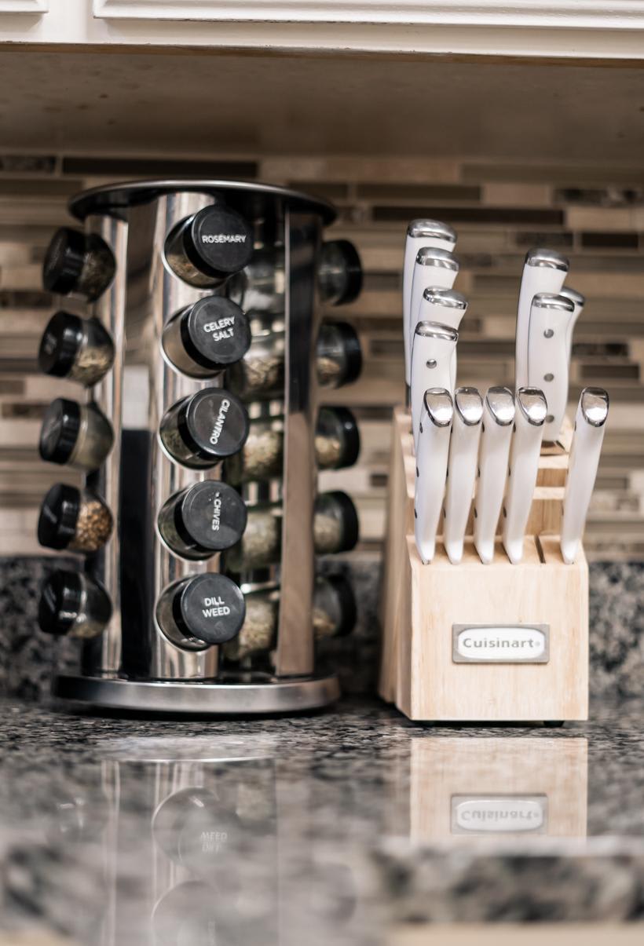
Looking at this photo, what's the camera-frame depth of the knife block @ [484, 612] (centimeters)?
About 99 cm.
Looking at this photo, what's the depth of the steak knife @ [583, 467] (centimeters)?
About 97 cm.
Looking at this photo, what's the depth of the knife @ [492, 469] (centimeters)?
About 97 cm.
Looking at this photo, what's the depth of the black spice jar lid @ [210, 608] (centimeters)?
About 98 cm.
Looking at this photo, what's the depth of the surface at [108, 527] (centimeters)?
About 103 cm.
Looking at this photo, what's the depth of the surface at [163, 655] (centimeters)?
About 101 cm.
